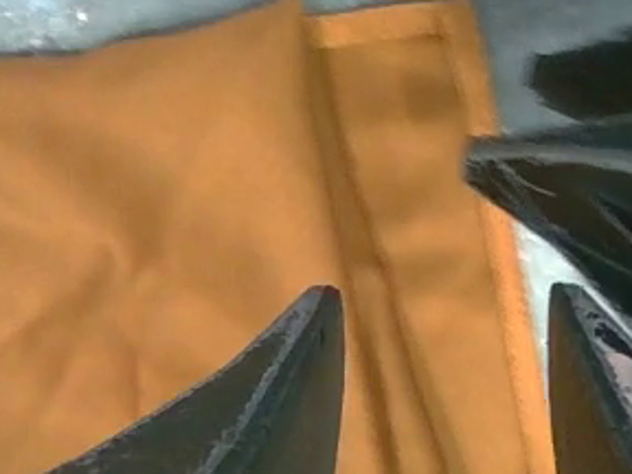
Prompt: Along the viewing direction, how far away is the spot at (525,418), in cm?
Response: 26.5 cm

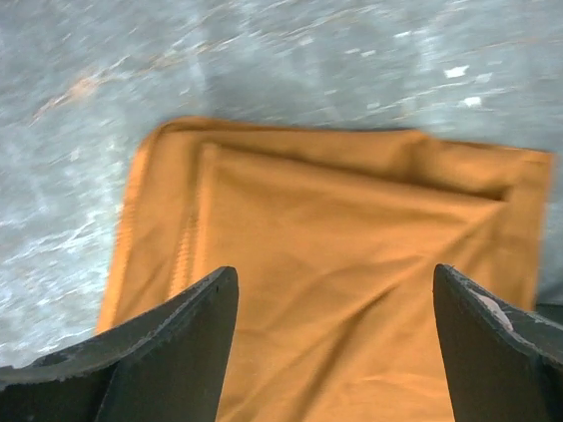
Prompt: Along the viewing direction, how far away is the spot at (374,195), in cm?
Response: 28.7 cm

